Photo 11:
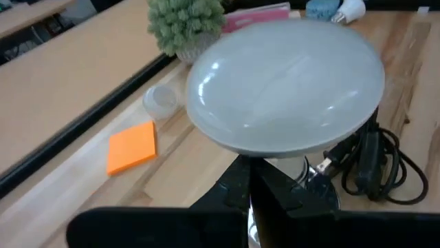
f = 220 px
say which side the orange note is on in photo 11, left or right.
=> left
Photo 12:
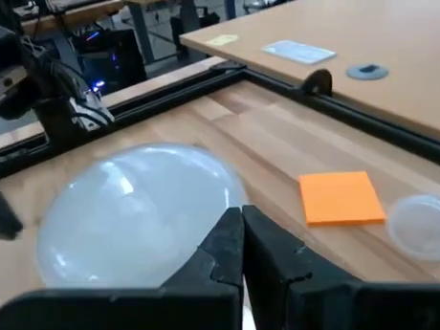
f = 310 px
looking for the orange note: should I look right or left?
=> right
